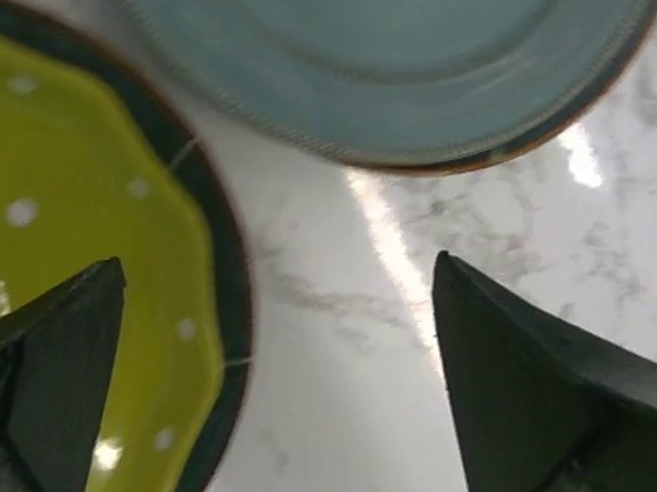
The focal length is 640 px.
As far as I can tell, the spot at x=370, y=219 is 25 centimetres from the camera.
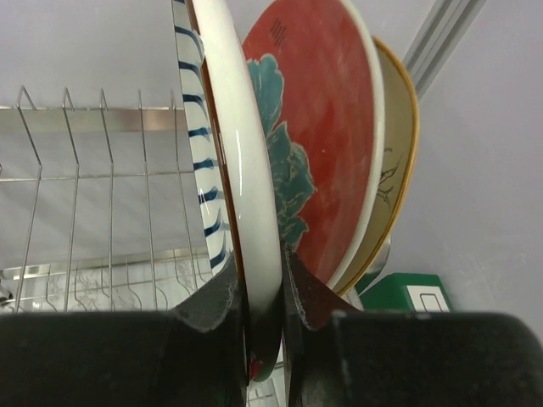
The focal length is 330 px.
As far as I can tell, the spot at x=157, y=86 is 33 centimetres from the camera.
